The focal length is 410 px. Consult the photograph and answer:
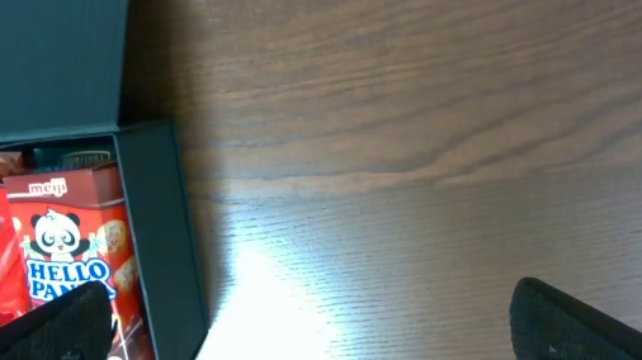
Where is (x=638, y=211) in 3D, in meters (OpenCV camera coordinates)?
(0.226, 0.022, 0.301)

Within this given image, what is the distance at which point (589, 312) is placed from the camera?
0.08 m

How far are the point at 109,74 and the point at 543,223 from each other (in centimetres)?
30.8

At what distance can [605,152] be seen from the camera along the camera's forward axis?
0.958 feet

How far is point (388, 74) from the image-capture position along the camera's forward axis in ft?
0.94

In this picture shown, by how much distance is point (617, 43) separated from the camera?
0.27 metres

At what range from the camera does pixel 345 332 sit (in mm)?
338

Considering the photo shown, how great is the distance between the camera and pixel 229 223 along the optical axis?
1.050ft

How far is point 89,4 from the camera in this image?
9.48 inches

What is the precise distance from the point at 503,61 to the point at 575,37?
48 millimetres

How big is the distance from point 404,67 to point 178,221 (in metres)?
0.20

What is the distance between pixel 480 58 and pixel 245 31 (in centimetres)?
16.3

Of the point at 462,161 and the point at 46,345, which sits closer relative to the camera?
the point at 46,345

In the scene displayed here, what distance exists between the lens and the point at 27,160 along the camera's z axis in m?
0.28

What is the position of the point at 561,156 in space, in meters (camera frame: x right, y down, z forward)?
(0.169, -0.017, 0.294)

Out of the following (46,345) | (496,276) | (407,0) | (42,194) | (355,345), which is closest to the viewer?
(46,345)

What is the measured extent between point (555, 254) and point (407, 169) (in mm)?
127

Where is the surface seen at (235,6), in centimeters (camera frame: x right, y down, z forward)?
(-6.0, -12.1, 28.0)

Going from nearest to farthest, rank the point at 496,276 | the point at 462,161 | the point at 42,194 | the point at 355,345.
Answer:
the point at 42,194 → the point at 462,161 → the point at 496,276 → the point at 355,345

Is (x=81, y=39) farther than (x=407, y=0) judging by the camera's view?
No

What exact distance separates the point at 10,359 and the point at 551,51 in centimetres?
31.7

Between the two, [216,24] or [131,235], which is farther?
[216,24]

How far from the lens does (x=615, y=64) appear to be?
277 millimetres
